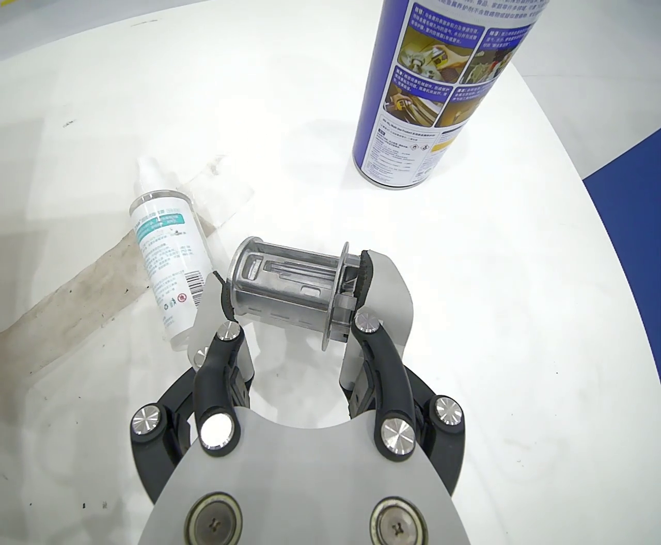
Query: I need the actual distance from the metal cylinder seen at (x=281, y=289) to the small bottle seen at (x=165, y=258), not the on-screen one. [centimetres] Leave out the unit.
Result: 7.7
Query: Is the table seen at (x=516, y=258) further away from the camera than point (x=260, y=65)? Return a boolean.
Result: False
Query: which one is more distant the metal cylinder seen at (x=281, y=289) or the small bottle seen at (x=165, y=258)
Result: small bottle
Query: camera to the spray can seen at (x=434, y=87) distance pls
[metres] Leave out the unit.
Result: 0.108
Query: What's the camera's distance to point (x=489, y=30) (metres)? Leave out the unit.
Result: 0.081
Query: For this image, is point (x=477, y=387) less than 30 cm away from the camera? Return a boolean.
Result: True
